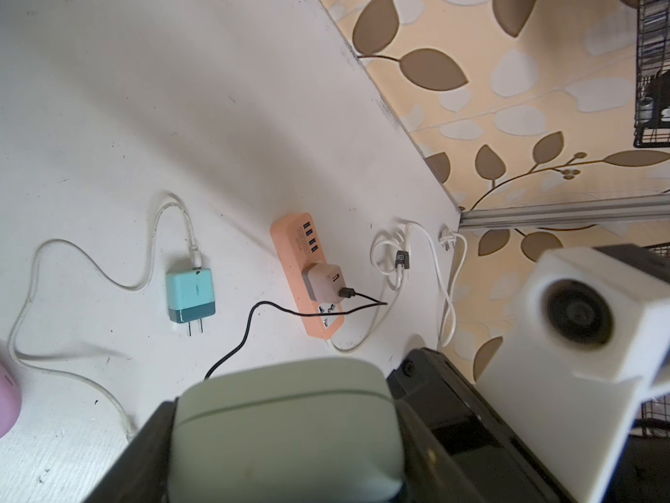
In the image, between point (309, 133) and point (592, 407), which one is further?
point (309, 133)

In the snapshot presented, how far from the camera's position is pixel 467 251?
88.5 centimetres

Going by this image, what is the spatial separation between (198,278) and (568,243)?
30.66 inches

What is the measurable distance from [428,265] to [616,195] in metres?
0.373

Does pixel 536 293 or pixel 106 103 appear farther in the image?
pixel 106 103

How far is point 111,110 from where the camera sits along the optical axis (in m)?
0.257

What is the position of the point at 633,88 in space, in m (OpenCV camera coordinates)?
(0.418, -0.220, 0.524)

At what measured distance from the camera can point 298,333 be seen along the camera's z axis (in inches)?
17.03

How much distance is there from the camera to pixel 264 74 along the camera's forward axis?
39.0cm

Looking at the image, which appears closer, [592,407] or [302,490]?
[302,490]

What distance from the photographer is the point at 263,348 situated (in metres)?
0.388

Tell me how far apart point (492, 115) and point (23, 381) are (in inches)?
28.39

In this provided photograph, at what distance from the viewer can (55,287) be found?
22.8 cm

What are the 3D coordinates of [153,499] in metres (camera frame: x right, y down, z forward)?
(-0.043, 0.055, 0.073)

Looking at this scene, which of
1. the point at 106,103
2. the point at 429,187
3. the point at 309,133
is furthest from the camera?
the point at 429,187

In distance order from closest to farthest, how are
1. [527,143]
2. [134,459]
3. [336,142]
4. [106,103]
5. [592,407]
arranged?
[134,459]
[592,407]
[106,103]
[336,142]
[527,143]

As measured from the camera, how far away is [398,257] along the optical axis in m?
0.560

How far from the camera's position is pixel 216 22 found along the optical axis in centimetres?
33.9

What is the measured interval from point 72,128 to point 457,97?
1.908 ft

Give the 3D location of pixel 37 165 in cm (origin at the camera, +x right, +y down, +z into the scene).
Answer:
(-23.4, -6.3, 21.8)

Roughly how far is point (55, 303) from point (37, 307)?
12 millimetres

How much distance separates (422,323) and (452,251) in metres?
0.196

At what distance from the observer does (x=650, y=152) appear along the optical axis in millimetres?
613
